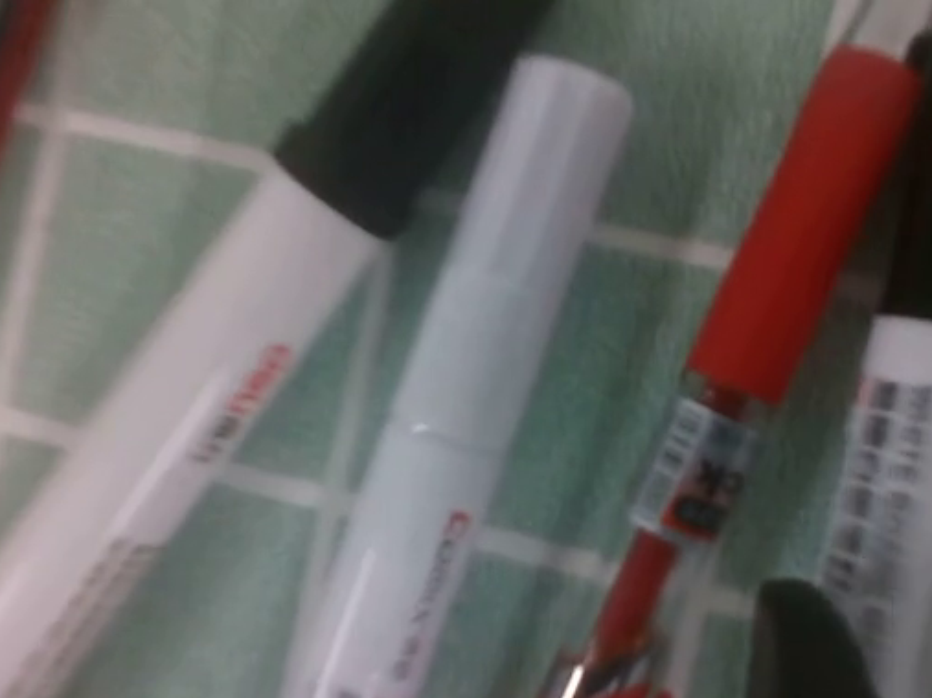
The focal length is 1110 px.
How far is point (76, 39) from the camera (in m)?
0.160
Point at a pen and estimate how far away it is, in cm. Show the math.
Position in the image: (340, 188)
Opposite edges: (142, 346), (252, 423)
Span in the image = sqrt((252 - 142)^2 + (423 - 346)^2) = 134 px
Real span ≈ 1.7 cm
Depth = focal length * real span / span in the image = 1110 * 1.7 / 134 = 14.1 cm
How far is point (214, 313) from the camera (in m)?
0.146
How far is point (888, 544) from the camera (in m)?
0.129
